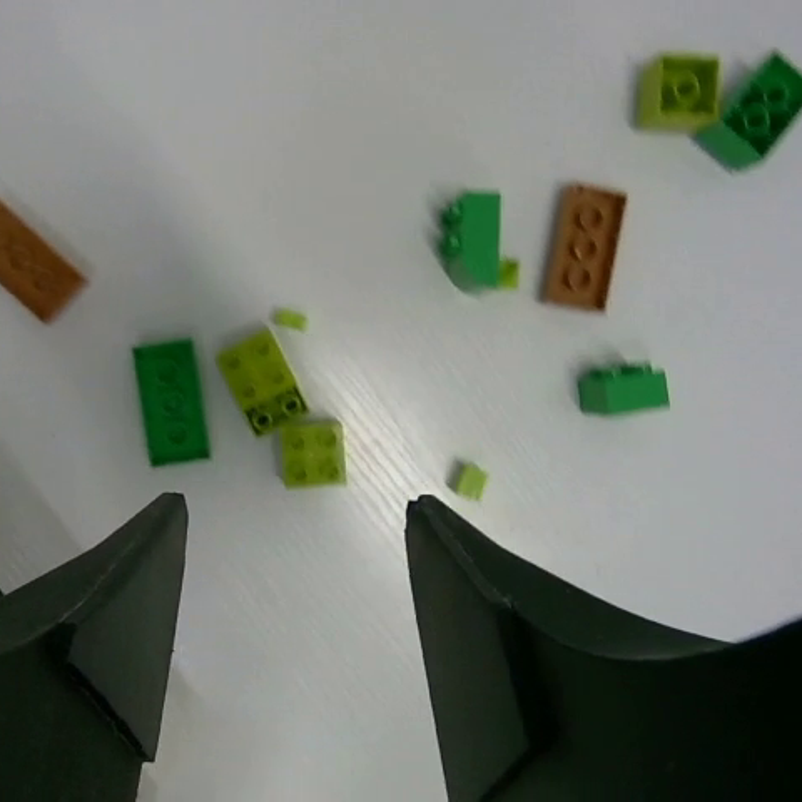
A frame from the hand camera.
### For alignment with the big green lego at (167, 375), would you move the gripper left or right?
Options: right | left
left

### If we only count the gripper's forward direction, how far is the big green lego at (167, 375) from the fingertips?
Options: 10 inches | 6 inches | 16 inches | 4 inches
6 inches

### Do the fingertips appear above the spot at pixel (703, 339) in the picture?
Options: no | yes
no

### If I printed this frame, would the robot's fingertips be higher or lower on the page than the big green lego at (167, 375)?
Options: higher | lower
lower

